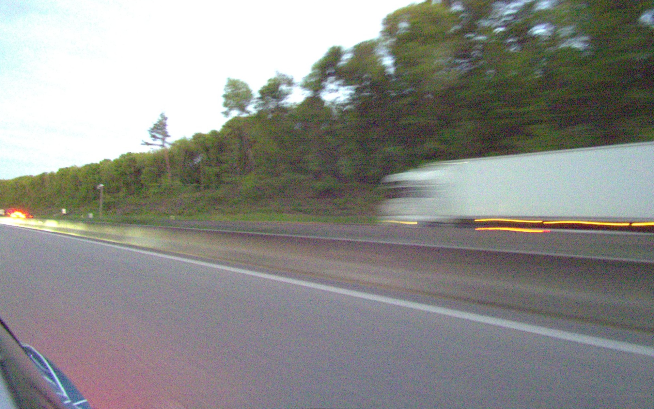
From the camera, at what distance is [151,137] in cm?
7909

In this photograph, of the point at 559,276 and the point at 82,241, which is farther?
the point at 82,241

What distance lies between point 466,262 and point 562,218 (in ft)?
37.2

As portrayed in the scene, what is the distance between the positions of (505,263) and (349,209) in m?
32.6

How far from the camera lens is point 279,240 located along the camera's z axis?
8401 millimetres

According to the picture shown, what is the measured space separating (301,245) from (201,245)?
4.41 meters

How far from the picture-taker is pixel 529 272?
4827 millimetres

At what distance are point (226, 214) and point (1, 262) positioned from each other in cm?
4173

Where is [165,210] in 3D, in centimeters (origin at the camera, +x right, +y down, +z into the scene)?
(-3177, 140, 6914)

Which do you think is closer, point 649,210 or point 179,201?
point 649,210

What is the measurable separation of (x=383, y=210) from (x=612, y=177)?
21698 mm

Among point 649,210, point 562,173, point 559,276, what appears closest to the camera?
point 559,276

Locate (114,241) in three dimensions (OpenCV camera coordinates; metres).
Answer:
(-9.49, 1.72, 15.57)

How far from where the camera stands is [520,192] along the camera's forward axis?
1496cm

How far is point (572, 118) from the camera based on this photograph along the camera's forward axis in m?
30.6

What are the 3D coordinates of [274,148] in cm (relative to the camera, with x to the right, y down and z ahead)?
(-745, -836, 5296)

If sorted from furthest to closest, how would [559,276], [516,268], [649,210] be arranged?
[649,210], [516,268], [559,276]

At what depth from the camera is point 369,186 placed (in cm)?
3973

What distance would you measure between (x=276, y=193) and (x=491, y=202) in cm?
3907

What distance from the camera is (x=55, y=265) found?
366 inches

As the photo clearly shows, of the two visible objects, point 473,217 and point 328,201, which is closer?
point 473,217

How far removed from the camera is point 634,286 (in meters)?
4.12

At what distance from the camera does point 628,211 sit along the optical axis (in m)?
12.6
